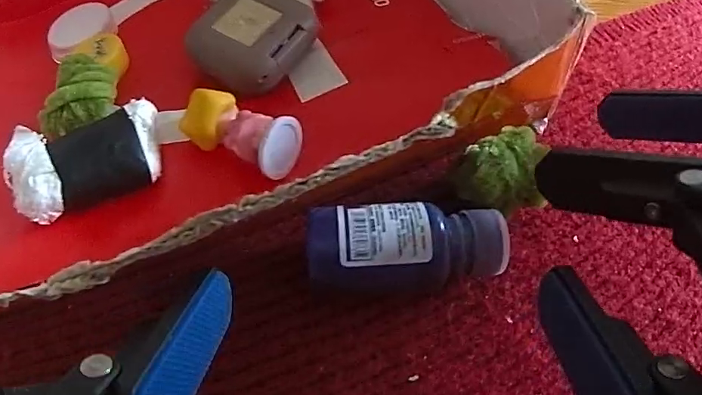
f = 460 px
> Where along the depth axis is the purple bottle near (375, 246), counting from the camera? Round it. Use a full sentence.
Measured from the camera, the purple bottle near (375, 246) is 5 in away.
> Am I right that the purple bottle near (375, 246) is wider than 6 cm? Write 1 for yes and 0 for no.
0
